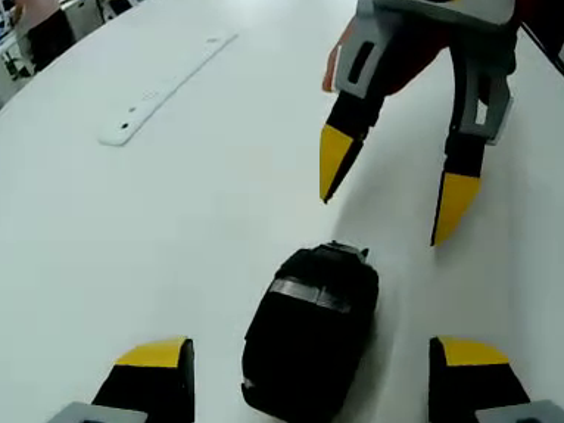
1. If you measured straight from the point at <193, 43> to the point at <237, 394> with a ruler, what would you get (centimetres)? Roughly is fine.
approximately 52 cm
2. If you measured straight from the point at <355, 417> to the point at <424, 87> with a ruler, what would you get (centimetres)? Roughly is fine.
approximately 34 cm
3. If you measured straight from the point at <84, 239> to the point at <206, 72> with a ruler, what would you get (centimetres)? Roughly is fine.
approximately 27 cm
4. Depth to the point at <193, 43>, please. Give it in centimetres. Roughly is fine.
approximately 47 cm
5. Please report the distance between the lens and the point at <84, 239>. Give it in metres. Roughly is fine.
approximately 0.25 m
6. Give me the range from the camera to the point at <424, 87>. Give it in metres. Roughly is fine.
approximately 0.32 m
